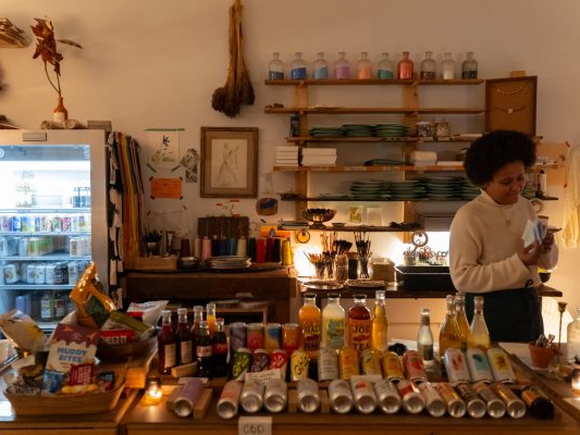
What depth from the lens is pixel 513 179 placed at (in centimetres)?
228

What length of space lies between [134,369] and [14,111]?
133 inches

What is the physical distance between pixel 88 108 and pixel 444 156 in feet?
9.32

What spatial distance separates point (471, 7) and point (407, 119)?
101 cm

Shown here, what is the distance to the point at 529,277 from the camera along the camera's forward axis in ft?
7.37

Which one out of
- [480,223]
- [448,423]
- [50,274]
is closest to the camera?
[448,423]

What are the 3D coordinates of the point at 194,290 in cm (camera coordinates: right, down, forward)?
(-66, 51, 373)

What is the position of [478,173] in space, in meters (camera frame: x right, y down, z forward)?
(0.82, -0.19, 2.38)

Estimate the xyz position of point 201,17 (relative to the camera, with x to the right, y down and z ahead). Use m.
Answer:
(-0.69, -1.57, 4.25)

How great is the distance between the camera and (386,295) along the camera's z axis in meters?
3.68

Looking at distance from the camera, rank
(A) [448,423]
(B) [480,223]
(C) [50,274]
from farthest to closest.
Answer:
(C) [50,274]
(B) [480,223]
(A) [448,423]

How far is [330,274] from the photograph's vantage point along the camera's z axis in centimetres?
402

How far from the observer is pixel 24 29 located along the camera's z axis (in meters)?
4.25

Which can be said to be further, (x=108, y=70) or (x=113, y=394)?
(x=108, y=70)

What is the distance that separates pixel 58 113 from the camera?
3.85m

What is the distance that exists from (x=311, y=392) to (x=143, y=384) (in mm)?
538

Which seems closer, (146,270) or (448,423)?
(448,423)

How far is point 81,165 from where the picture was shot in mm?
3912

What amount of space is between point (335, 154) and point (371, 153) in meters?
0.41

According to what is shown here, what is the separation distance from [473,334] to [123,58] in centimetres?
353

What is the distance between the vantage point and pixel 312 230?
4.14m

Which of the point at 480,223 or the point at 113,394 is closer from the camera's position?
the point at 113,394

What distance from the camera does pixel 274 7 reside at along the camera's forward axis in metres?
4.23
